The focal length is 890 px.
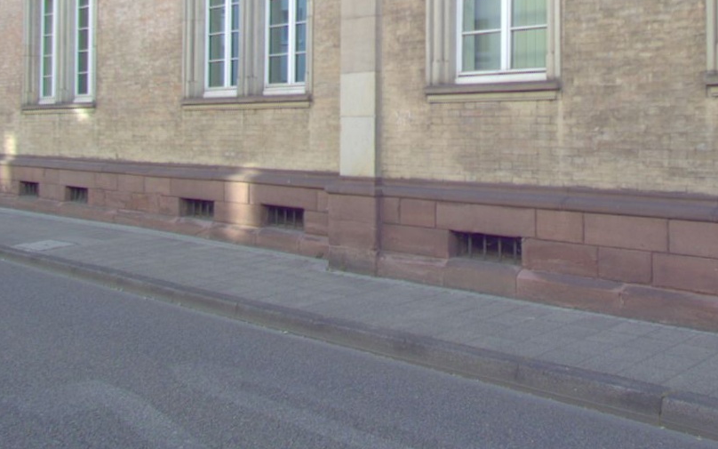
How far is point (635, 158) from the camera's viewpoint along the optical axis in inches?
265

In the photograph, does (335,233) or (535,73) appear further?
(335,233)

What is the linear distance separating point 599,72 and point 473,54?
71.9 inches

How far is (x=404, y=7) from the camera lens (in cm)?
845

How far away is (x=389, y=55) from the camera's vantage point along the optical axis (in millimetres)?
8641

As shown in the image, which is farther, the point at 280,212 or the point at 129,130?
the point at 129,130

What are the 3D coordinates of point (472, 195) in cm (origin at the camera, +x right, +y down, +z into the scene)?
(102, -26, 792)

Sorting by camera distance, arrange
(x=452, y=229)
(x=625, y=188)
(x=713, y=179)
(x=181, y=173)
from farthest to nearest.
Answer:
1. (x=181, y=173)
2. (x=452, y=229)
3. (x=625, y=188)
4. (x=713, y=179)

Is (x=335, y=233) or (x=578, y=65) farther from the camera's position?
(x=335, y=233)

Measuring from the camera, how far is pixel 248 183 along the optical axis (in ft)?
35.7

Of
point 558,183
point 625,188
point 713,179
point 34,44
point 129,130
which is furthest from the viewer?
point 34,44

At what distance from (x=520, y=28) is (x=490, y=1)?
958mm

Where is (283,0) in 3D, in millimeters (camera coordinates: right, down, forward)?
(-973, -2812, 11318)

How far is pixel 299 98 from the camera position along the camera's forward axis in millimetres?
10205

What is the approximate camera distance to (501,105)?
25.0ft

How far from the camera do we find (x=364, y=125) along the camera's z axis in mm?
8860

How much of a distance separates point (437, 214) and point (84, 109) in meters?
8.02

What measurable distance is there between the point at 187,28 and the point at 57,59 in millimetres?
3999

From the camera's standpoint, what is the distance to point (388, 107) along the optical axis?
8733 mm

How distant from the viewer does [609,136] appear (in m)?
6.89

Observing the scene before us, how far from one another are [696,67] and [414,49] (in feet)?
9.58

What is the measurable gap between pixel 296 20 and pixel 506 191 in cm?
416

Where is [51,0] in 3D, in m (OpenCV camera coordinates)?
(-5.31, -3.78, 15.45)
